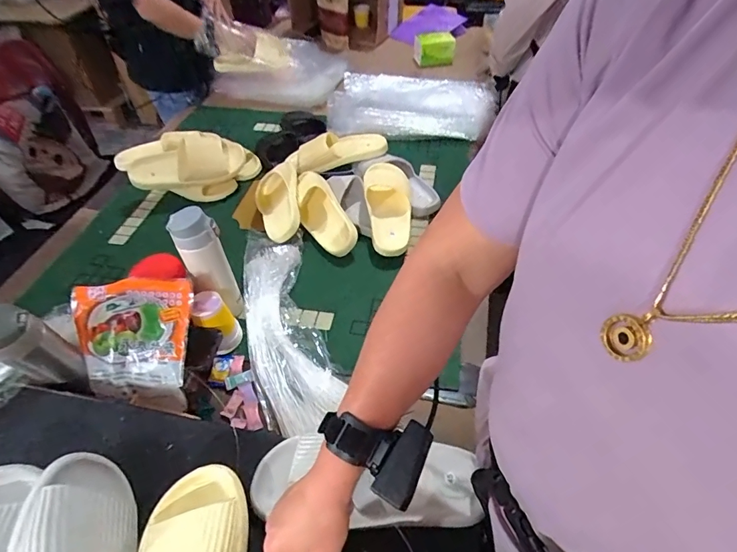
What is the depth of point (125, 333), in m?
0.613
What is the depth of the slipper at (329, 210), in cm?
93.2
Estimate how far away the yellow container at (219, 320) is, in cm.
71.5
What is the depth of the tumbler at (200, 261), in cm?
70.5
